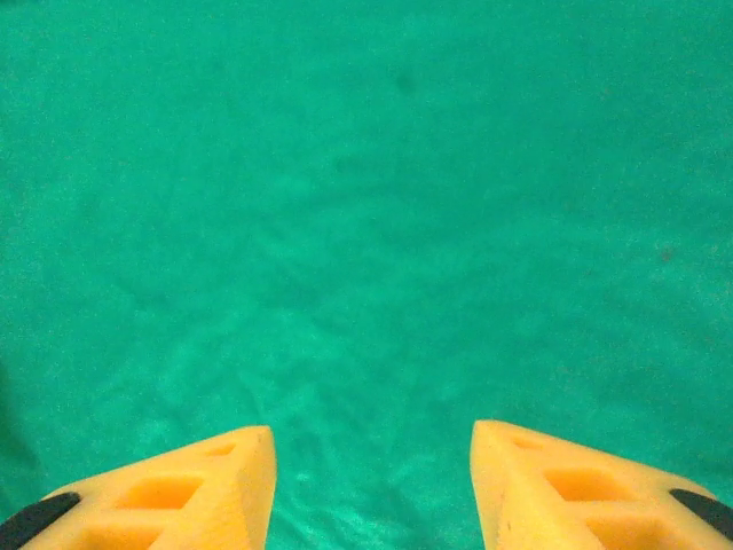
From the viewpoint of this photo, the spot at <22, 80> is 347mm away.
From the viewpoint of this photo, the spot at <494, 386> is 214mm away.
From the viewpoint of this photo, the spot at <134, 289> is 291mm away.
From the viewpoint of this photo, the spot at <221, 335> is 266mm away.
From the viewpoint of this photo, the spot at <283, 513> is 240mm away.
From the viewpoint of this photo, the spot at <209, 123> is 284mm away.
